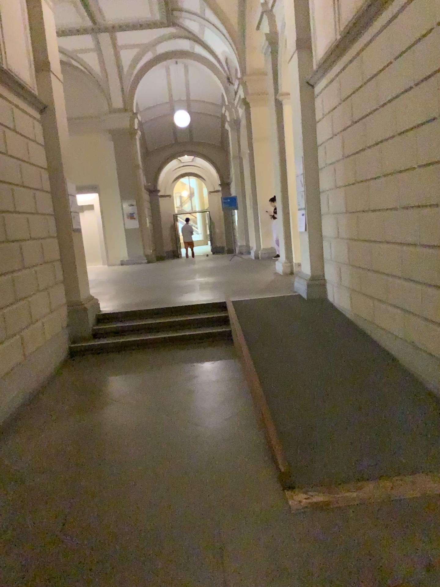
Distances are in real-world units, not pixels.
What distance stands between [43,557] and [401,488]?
5.96 ft

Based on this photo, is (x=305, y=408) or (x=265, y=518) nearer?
(x=265, y=518)

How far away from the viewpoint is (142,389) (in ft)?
14.8

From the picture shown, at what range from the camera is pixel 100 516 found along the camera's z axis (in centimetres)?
257

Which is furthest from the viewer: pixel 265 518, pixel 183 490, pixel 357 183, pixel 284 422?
pixel 357 183

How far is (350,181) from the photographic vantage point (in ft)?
16.2

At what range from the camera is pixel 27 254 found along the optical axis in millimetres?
4832

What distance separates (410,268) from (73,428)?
114 inches

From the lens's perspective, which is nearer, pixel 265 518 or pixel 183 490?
pixel 265 518

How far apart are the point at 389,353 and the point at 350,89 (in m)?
2.58

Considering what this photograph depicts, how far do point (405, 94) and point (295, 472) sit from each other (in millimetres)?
2749

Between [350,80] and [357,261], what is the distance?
5.82ft

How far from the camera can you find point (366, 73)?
4.30 m

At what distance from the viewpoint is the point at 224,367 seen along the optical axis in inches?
194

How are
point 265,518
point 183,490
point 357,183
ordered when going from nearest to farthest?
point 265,518 < point 183,490 < point 357,183

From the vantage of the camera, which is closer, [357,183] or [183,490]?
[183,490]

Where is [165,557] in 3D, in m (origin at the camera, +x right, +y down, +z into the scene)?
(-0.25, 1.20, 2.21)

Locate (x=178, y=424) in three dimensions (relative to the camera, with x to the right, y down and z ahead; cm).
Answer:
(-32, 100, 368)

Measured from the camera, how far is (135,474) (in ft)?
9.73

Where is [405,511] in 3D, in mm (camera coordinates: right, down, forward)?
(904, 1074, 2387)

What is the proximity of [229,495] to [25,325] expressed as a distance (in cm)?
288

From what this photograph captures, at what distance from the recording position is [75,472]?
10.1 ft

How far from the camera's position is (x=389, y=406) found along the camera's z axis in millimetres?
3439
